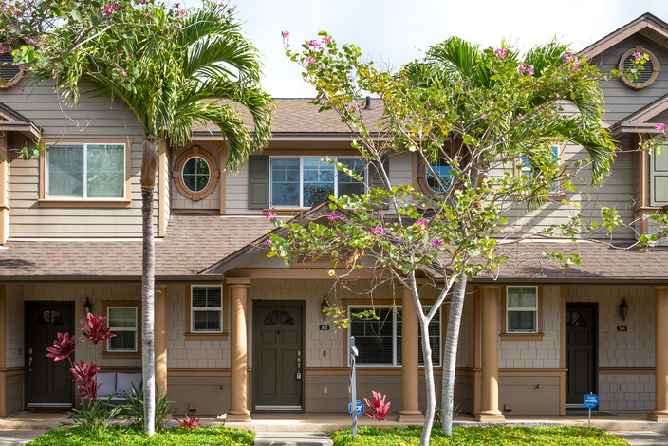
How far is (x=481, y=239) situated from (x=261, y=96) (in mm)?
5137

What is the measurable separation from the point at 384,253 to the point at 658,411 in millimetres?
6554

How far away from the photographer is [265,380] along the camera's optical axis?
1702 centimetres

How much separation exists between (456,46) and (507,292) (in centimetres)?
517

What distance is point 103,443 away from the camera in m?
12.7

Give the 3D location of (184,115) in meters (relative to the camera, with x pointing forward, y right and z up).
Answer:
(13.61, -2.44, 1.76)

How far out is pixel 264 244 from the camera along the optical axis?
13993mm

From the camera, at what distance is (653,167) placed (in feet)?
54.8

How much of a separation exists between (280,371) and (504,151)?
7.21 metres

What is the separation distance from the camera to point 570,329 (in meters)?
17.8

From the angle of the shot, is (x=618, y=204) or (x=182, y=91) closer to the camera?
(x=182, y=91)

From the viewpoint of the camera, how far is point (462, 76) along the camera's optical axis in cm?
1414

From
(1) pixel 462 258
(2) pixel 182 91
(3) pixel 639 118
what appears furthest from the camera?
(3) pixel 639 118

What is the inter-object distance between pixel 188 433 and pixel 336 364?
413 centimetres

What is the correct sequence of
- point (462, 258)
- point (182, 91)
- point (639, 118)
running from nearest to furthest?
point (462, 258)
point (182, 91)
point (639, 118)

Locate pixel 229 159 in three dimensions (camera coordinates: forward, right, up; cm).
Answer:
(1482, -186, 112)

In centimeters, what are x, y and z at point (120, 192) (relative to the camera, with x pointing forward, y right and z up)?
(1630, -420, 60)

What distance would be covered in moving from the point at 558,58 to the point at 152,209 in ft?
23.1

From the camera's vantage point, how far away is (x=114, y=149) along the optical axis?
642 inches

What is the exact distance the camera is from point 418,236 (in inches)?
411

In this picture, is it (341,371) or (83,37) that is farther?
(341,371)

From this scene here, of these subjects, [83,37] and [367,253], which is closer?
[83,37]

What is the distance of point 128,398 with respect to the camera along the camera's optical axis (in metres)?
14.6
